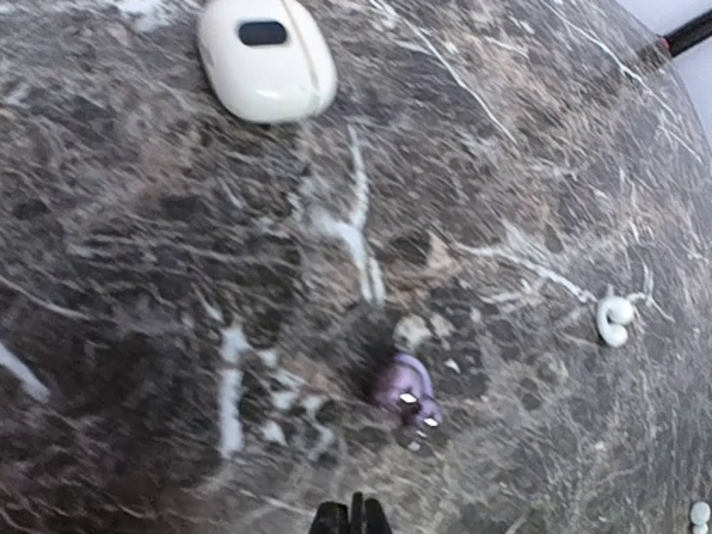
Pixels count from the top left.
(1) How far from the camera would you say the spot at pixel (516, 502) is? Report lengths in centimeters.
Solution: That's 18.0 centimeters.
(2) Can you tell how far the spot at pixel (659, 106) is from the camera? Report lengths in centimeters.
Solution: Approximately 43.7 centimeters.
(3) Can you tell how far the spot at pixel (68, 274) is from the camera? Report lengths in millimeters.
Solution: 118 millimeters, roughly.
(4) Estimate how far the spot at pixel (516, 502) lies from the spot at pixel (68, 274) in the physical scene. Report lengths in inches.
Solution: ~7.4 inches
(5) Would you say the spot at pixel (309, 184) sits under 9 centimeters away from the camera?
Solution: No
